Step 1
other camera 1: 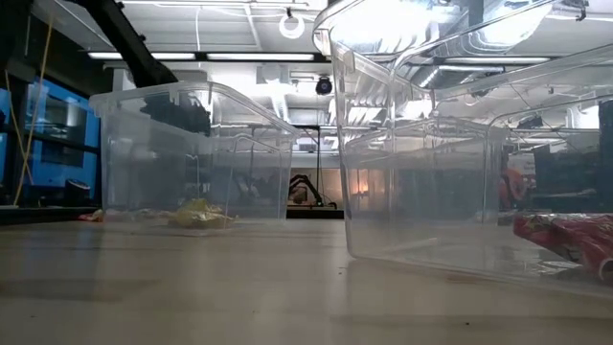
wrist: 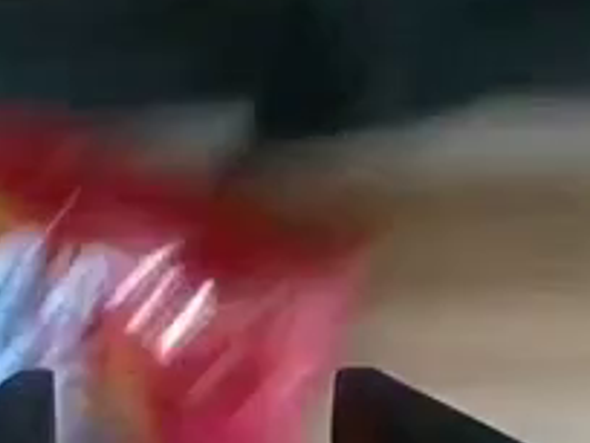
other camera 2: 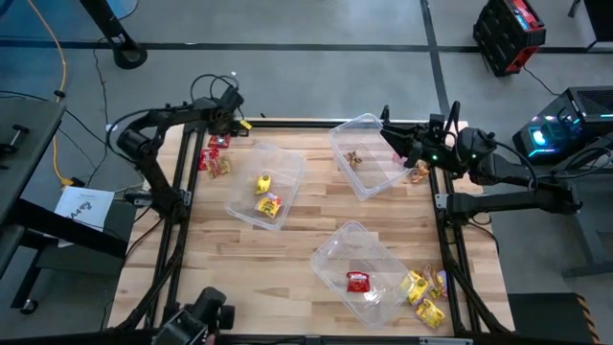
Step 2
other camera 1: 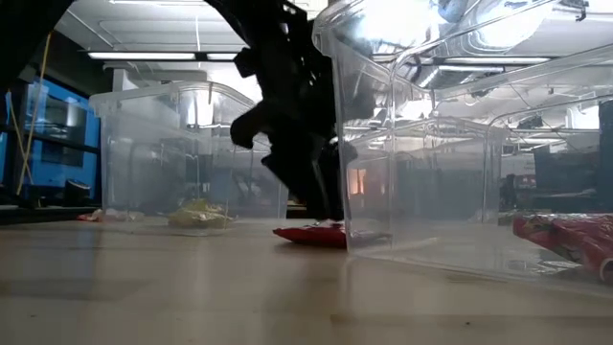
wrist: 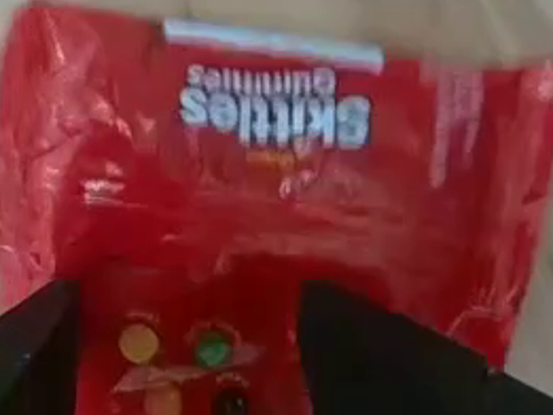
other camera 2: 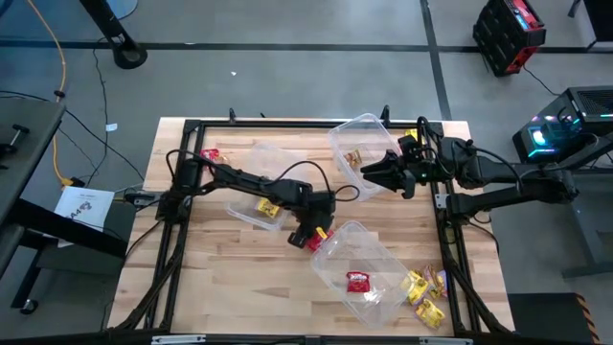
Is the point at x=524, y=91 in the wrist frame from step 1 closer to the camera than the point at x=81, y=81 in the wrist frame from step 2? No
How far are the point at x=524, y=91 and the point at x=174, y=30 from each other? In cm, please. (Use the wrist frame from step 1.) 4.9 cm
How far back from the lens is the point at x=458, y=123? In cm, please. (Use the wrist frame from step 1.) 14.1 cm
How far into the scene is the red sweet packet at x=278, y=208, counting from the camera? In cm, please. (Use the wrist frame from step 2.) 11.5 cm
